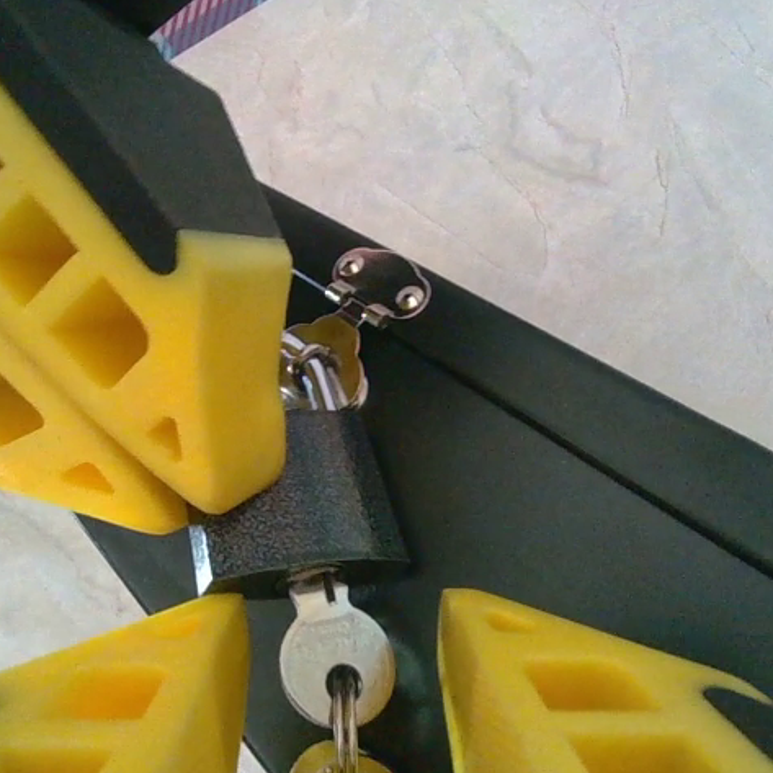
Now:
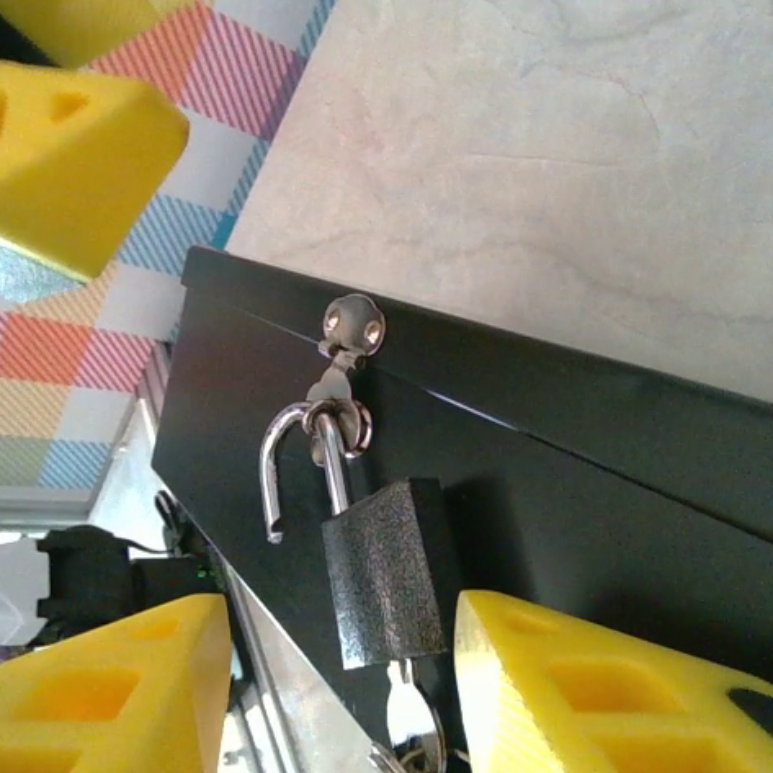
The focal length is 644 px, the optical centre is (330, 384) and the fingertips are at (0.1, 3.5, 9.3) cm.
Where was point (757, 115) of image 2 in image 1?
[621, 293]
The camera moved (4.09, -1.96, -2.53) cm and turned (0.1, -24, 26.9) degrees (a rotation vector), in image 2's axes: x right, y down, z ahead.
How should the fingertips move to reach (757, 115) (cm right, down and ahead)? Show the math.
Match in image 1: (621, 293)
Lens distortion: small
Corrected for the turn = (621, 293) rotated by (-0.1, 24, -26.9) degrees = (926, 26)
Disparity in x = 926 - 757 = 169 px
Pixels from centre = 926 - 330 = 596 px
Depth = (focal length * move right - pixels from centre * move ahead) / disparity = (644 * 4.09 - 596 * (-2.53)) / 169 = (2633.96 - (-1507.88)) / 169 = 4141.84 / 169 = 24.5 cm
Right of the camera: about 16.4 cm
Down from the camera: about -10.4 cm
From the fingertips = (right, down, depth) - fingertips = (16.4, -10.4, 24.5) - (0.1, 3.5, 9.3) = (16.3, -13.9, 15.2) cm
Between the fingers? no
